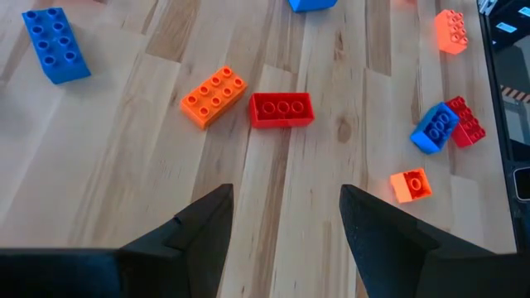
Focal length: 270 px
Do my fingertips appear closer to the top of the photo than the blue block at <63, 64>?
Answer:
no
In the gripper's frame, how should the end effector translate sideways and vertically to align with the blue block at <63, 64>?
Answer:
left 190 millimetres, then up 47 millimetres
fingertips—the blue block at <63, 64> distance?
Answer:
246 millimetres
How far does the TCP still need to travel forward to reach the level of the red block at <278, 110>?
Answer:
178 millimetres
